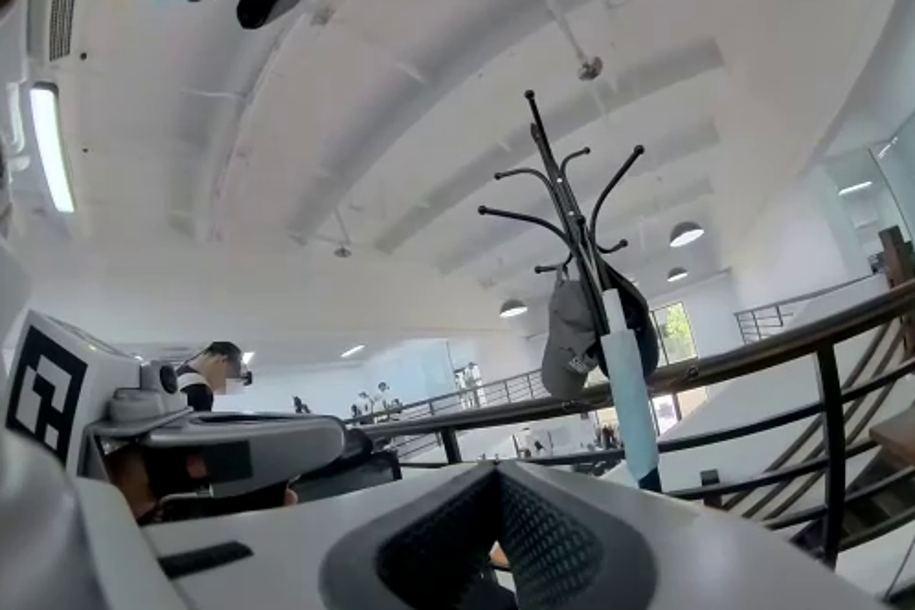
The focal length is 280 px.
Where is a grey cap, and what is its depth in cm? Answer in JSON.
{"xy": [568, 361], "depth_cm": 58.4}
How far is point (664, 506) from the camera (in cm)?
6.4
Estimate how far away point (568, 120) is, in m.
2.759
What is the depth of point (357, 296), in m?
4.949
